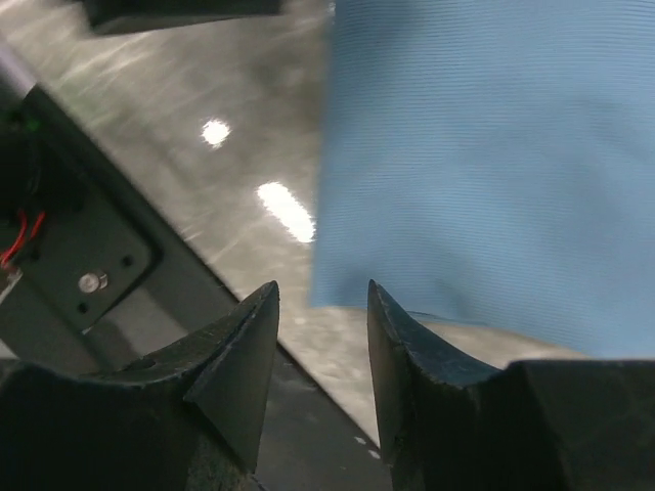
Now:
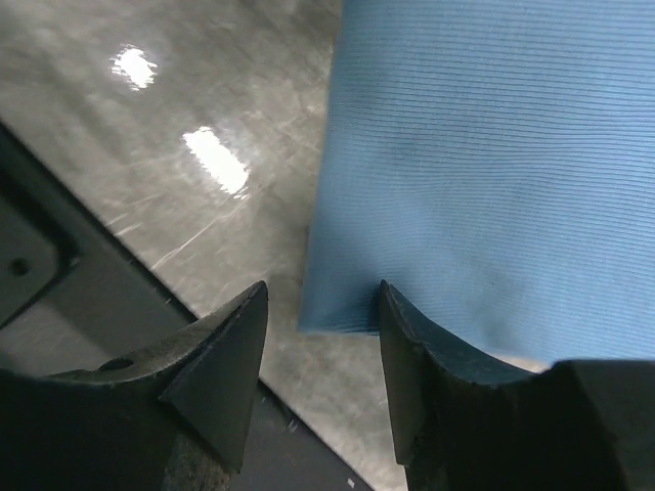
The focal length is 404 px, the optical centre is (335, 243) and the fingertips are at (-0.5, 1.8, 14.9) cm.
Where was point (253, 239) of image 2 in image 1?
[278, 239]
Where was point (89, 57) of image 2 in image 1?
[174, 125]
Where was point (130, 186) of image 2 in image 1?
[196, 206]
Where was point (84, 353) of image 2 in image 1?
[165, 326]
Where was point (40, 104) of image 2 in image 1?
[142, 157]
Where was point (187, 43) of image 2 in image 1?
[247, 113]
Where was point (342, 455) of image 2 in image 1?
[350, 415]
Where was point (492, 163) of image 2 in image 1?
[436, 169]
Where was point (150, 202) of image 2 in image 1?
[209, 216]
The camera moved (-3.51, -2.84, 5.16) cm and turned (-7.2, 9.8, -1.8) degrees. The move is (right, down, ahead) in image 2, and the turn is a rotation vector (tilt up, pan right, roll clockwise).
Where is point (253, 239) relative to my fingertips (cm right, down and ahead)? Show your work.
Same point in image 1: (278, 239)
Lens distortion: small
With the camera's turn undone = (278, 239) rotated by (7.2, -9.8, 1.8) degrees = (205, 184)
Disparity in y = 184 - 239 = -55 px
Pixels from centre = 184 - 243 = -59 px
Depth = (focal length · move down - pixels from centre · move ahead) / disparity = (404 · (-2.84) - (-59) · 5.16) / (-55) = (-1147.36 - (-304.44)) / (-55) = -842.92 / (-55) = 15.3 cm
Right of the camera = (x - centre x) · depth / focal length = (253 - 335) · 15.3 / 404 = -3.1 cm
Down from the camera = (y - centre y) · depth / focal length = (239 - 243) · 15.3 / 404 = -0.2 cm
From the fingertips = (right, down, depth) - fingertips = (-3.1, -0.2, 15.3) - (-0.5, 1.8, 14.9) = (-2.6, -2.0, 0.4) cm
If I closed now, would that point be between the fingertips? no
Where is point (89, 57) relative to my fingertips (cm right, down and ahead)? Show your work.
Same point in image 1: (174, 125)
Lens distortion: small, but the parallax is too slight for a reliable depth
Estimated depth ≈ 13.6 cm
Right of the camera ≈ -8.4 cm
Down from the camera ≈ -6.4 cm
From the fingertips = (right, down, depth) - fingertips = (-8.4, -6.4, 13.6) - (-0.5, 1.8, 14.9) = (-7.9, -8.2, -1.3) cm
If I closed now, would that point be between the fingertips? no
